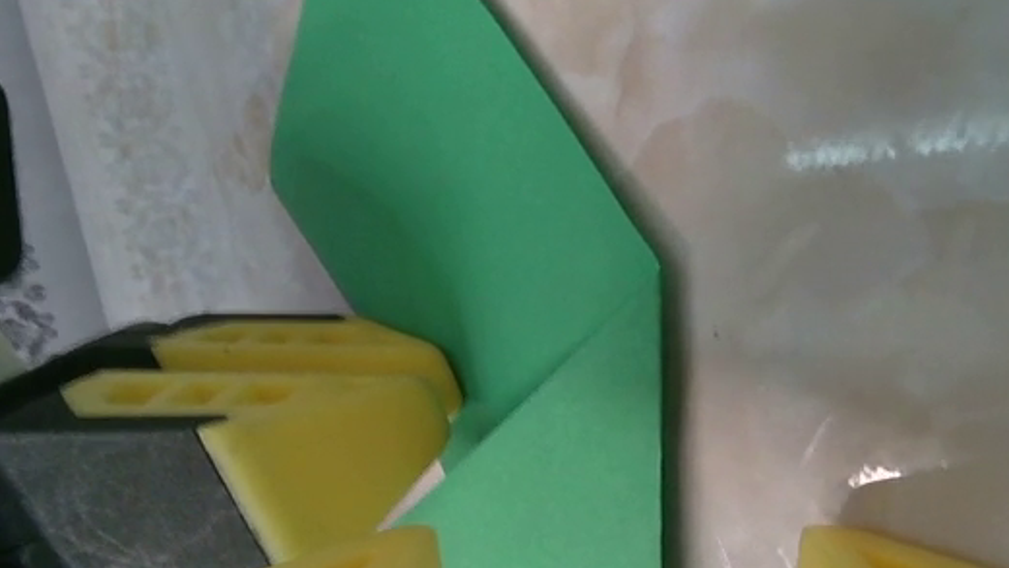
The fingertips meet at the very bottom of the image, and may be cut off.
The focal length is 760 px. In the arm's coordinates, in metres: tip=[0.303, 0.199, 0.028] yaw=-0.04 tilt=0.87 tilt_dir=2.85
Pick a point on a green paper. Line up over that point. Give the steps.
Green paper: pixel (432, 173)
Going straight down, the gripper lands at: (718, 509)
Error right in the picture: about -0.069 m
Error up in the picture: about 0.040 m
Picture right, in the arm's axes = (cos(yaw), sin(yaw)) = (cos(-0.04), sin(-0.04)) = (0.999, -0.040)
Picture up, in the arm's axes = (-sin(yaw), cos(yaw)) = (0.040, 0.999)
Move = error right * picture right + error up * picture up = -0.069 * (0.999, -0.040) + 0.040 * (0.040, 0.999) = (-0.067, 0.043) m
Target = tip + move = (0.303, 0.199) + (-0.067, 0.043) = (0.236, 0.242) m
Length of the move = sqrt((-0.067)^2 + 0.043^2) = 0.080 m
Lined up before the move (within 0.02 m)? 0.080 >= 0.02, so no
